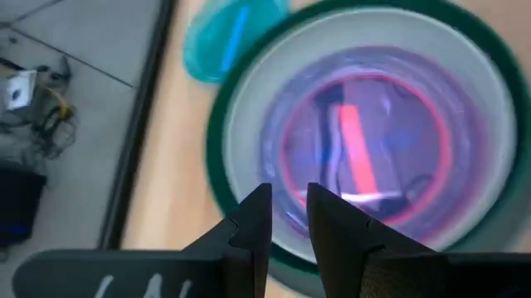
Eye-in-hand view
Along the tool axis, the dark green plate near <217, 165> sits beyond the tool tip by 133 mm.
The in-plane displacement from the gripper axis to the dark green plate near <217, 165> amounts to 57 mm left and 42 mm down.
